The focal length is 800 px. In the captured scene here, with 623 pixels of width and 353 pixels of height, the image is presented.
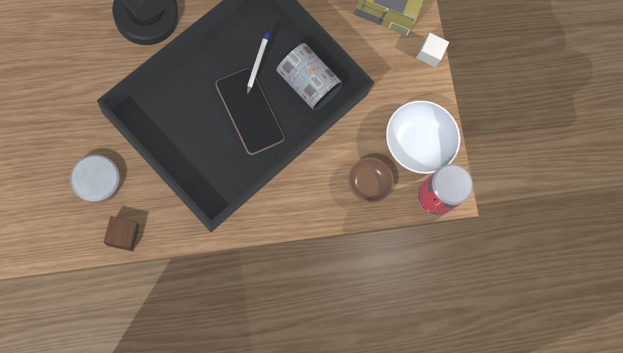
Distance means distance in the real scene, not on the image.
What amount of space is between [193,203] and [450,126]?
510 millimetres

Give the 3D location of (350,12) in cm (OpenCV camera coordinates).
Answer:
(7.8, -32.3, 158.6)

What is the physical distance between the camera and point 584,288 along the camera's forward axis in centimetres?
229.9

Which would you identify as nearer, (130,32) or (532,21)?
(130,32)

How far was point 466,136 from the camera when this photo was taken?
236.1 cm

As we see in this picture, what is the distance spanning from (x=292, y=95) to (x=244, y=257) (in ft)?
2.578

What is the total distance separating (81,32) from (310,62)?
1.436ft

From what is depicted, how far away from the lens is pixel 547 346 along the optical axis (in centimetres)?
224.9

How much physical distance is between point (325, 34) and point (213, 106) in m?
0.249

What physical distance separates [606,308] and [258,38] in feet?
4.480

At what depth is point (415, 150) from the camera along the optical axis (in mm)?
1533

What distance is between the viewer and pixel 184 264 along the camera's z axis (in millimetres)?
2181

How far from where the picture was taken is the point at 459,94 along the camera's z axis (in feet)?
7.838

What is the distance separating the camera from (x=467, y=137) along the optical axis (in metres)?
2.361

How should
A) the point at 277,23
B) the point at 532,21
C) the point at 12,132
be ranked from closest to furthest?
1. the point at 12,132
2. the point at 277,23
3. the point at 532,21

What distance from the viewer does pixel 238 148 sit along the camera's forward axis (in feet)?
4.900

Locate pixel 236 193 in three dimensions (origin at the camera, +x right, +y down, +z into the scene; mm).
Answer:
(-138, 30, 1474)

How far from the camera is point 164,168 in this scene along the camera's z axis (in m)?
1.469

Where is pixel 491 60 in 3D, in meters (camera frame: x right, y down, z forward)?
(0.543, -0.350, 2.426)

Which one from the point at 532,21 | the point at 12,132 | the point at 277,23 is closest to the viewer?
the point at 12,132

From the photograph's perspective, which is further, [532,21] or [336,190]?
[532,21]

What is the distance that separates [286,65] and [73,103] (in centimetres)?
39.9
